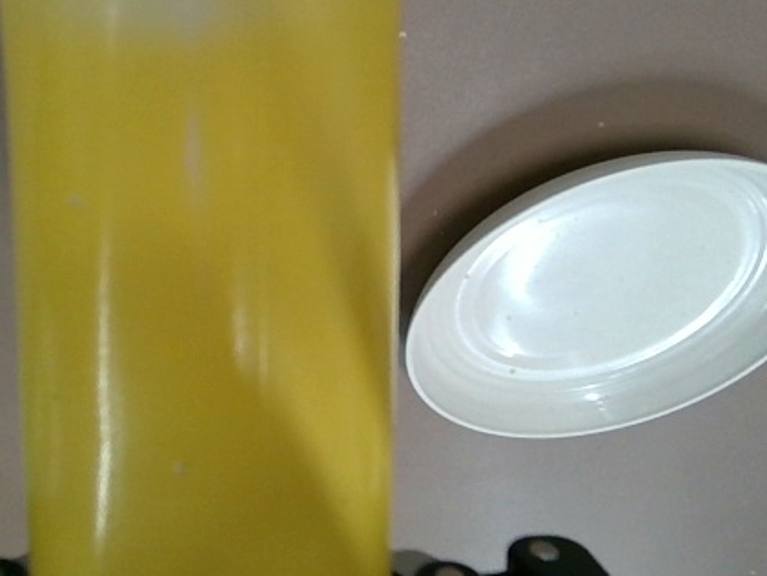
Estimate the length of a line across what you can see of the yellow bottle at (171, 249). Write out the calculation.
Actual span ≈ 4.3 cm
Edge pixels: (17, 249), (398, 249)
Span in the image = 398 - 17 = 381 px
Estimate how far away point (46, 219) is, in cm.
7.3
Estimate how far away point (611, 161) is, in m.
0.280
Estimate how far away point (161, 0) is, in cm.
6.7
